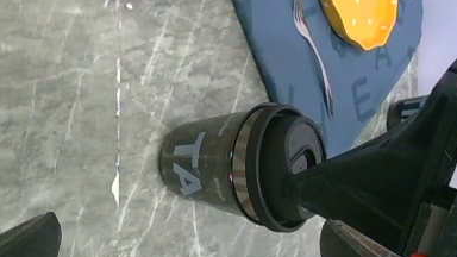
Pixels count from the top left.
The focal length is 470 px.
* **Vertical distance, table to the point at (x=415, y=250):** 21 cm
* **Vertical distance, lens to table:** 30 cm
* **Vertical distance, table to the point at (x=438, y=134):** 23 cm
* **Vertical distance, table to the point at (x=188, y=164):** 5 cm
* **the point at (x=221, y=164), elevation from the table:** 8 cm
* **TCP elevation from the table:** 19 cm
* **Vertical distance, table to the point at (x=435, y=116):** 23 cm
